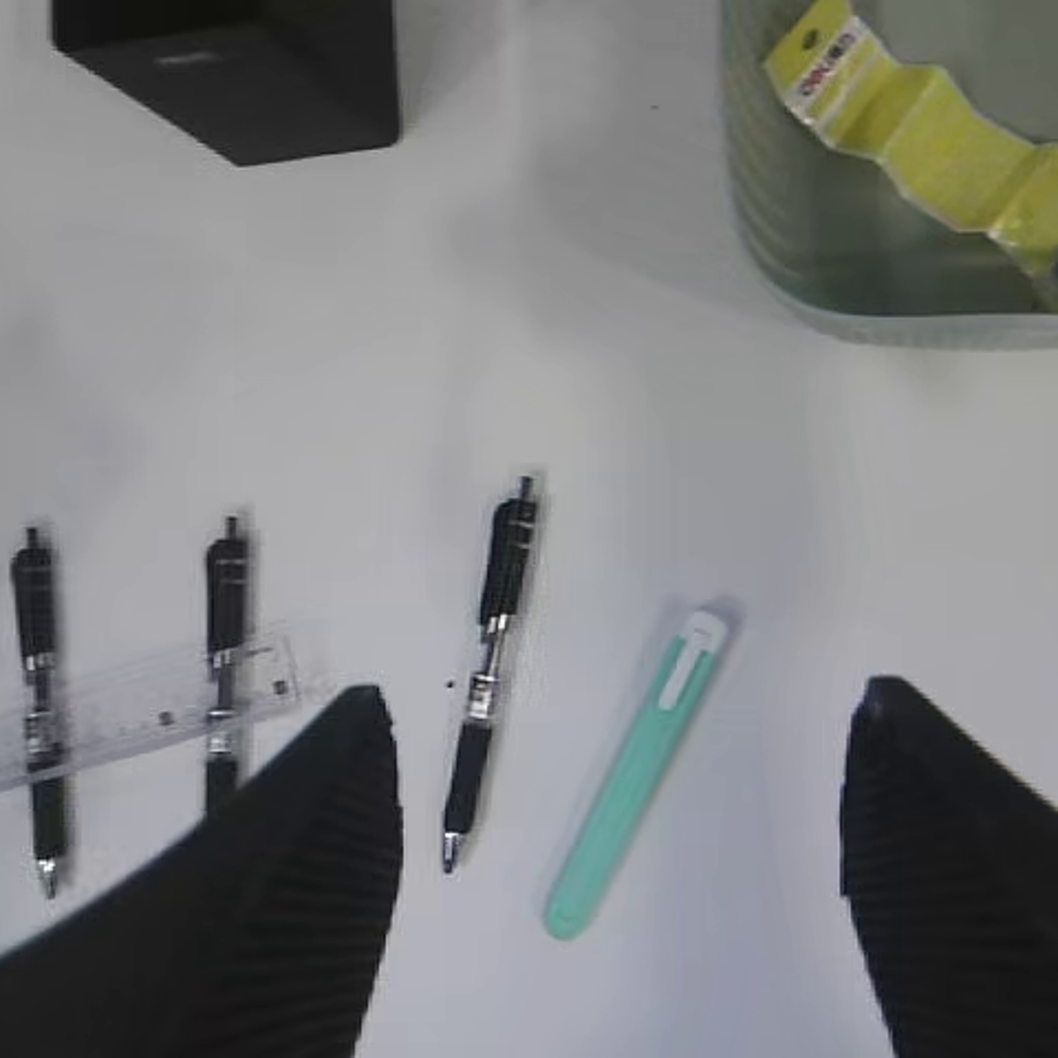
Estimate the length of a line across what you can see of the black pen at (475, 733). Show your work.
Actual size ≈ 14.5 cm
Endpoints: (450, 872), (521, 482)
Size in pixels = √((521 - 450)² + (872 - 482)²) = 396 px
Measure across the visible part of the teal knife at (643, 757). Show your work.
Actual size ≈ 12.7 cm
Endpoints: (557, 938), (712, 614)
Size in pixels = √((712 - 557)² + (938 - 614)²) = 359 px
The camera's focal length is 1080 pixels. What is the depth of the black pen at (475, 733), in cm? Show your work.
Depth = focal length · actual size / size in pixels = 1080 · 14.5 / 396 = 39.5 cm
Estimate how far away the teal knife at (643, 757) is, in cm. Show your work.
Depth = focal length · actual size / size in pixels = 1080 · 12.7 / 359 = 38.2 cm
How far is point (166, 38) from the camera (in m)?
0.336
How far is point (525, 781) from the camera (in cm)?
39.8
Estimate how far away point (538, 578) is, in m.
0.402
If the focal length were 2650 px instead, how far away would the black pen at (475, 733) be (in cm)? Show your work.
Depth = focal length · actual size / size in pixels = 2650 · 14.5 / 396 = 97.0 cm
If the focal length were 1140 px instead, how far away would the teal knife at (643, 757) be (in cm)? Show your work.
Depth = focal length · actual size / size in pixels = 1140 · 12.7 / 359 = 40.3 cm
